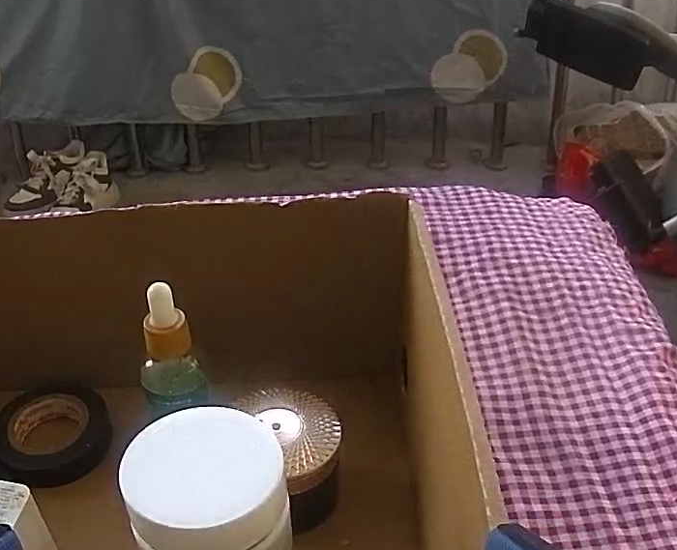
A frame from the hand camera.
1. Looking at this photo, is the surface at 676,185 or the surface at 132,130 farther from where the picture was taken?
the surface at 132,130
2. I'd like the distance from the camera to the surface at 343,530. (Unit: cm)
30.2cm
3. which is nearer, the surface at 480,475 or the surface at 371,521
the surface at 480,475
